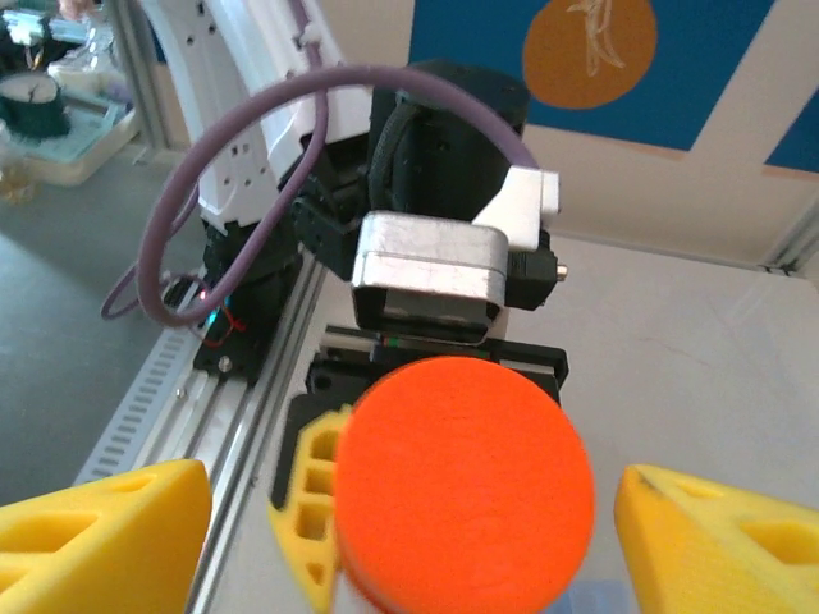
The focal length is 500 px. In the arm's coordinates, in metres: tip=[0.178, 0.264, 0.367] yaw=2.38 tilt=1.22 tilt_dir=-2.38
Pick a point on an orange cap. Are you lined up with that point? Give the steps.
Orange cap: pixel (463, 486)
Spot straight below the gripper: (414, 486)
Error right in the picture ~ 0.008 m
Error up in the picture ~ 0.000 m
Picture right, in the arm's axes = (cos(yaw), sin(yaw)) = (cos(2.38), sin(2.38)) = (-0.724, 0.690)
Picture up, in the arm's axes = (-sin(yaw), cos(yaw)) = (-0.690, -0.724)
Move = error right * picture right + error up * picture up = 0.008 * (-0.724, 0.690) + 0.000 * (-0.690, -0.724) = (-0.006, 0.006) m
Target = tip + move = (0.178, 0.264) + (-0.006, 0.006) = (0.172, 0.270) m
Length of the move = sqrt((-0.006)**2 + 0.006**2) = 0.008 m
Lined up (within 0.02 m)? 0.008 < 0.02, so yes
